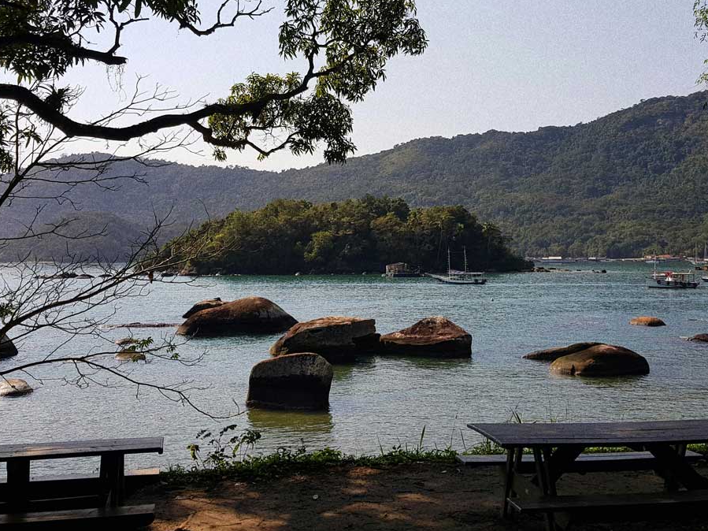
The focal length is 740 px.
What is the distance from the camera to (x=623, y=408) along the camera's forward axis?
15.9 metres

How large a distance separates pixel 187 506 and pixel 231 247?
3100mm

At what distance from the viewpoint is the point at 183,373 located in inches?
963

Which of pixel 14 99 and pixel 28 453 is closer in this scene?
pixel 28 453

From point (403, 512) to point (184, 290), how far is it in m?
76.1

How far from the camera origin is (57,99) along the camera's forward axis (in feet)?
22.3

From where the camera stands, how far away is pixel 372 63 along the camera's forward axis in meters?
9.42

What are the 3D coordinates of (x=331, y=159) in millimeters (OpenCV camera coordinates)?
(-284, -1348, 9468)

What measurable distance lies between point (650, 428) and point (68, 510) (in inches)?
148

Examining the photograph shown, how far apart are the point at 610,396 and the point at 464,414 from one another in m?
4.51

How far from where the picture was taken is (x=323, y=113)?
30.5 ft

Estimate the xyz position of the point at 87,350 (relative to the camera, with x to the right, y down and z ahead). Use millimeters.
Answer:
(-10683, 3398, 30557)

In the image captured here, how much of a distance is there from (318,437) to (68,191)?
782 cm

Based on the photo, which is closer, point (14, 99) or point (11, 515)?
point (11, 515)

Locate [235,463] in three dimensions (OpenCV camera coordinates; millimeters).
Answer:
(-1081, 1824, 6925)

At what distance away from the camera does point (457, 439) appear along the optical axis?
12181 mm

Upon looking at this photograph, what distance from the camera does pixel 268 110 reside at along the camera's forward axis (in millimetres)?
8933

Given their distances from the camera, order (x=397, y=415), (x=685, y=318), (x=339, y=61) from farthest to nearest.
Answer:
1. (x=685, y=318)
2. (x=397, y=415)
3. (x=339, y=61)

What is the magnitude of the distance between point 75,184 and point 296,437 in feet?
25.3

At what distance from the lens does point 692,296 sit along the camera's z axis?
62587 mm

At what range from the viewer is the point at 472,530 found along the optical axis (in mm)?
4883

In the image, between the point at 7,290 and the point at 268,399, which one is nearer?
the point at 7,290

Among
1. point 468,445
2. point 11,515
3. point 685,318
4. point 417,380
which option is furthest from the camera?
point 685,318
